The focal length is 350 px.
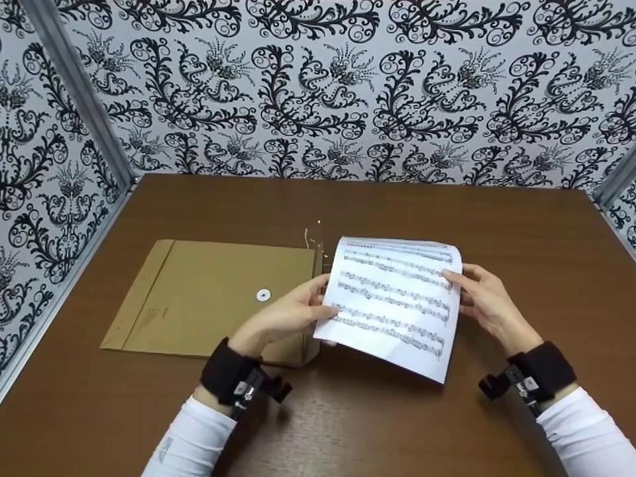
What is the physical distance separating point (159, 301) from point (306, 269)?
10.66 inches

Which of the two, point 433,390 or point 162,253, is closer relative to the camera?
point 433,390

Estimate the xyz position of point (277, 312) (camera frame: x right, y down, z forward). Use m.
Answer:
(-0.051, 0.094, 0.438)

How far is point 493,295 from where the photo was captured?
1.637 feet

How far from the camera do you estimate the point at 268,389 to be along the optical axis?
0.446m

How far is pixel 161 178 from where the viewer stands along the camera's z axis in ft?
2.868

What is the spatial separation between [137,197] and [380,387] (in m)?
0.683

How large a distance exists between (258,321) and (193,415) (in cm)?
12.3

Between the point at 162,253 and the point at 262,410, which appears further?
the point at 162,253

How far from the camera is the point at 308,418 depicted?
0.502m

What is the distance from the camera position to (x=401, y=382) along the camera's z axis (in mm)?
537

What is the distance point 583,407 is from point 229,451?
447 mm

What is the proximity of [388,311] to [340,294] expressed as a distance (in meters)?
0.074

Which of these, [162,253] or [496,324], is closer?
[496,324]

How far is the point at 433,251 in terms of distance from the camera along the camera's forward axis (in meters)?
0.594

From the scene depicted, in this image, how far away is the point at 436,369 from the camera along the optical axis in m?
0.494

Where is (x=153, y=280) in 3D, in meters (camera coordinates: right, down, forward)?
(-0.308, 0.079, 0.653)

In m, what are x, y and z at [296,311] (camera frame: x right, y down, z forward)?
(-0.028, 0.094, 0.445)

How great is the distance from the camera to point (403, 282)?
53.4 centimetres

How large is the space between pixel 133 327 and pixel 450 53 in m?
0.730

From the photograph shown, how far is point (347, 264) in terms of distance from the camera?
537 mm
